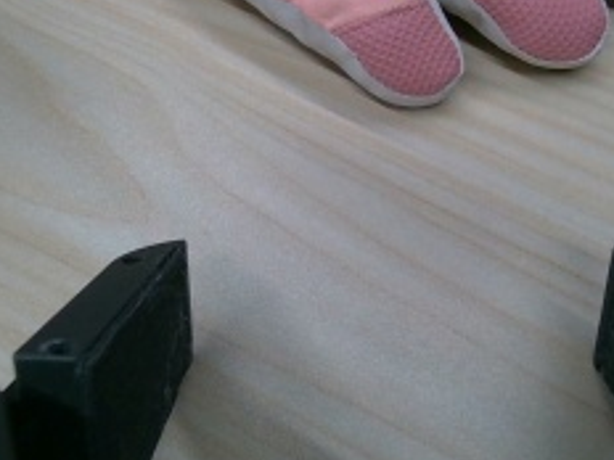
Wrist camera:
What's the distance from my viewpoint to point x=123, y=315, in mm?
67 millimetres
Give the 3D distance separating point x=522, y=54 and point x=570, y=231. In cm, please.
4.3 centimetres
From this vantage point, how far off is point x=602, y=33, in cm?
12.8 centimetres
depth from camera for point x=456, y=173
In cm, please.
12.4 centimetres
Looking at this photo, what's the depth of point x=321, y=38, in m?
0.128 metres
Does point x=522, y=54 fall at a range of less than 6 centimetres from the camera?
no
